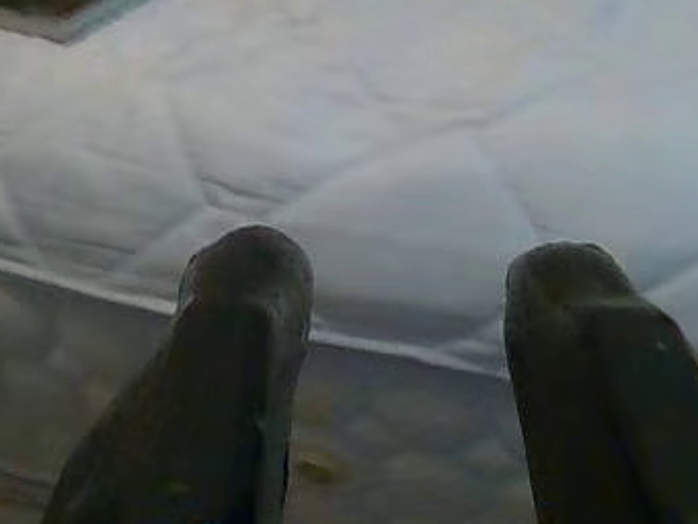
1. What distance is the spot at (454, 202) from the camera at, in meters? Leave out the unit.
0.425
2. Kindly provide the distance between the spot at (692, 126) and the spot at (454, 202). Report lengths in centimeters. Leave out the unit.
12.1
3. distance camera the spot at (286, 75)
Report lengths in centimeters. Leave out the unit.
50.3
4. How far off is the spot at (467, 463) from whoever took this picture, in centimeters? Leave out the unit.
48.0
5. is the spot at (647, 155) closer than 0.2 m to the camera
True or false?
false
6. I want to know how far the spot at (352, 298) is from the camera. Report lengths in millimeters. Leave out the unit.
448
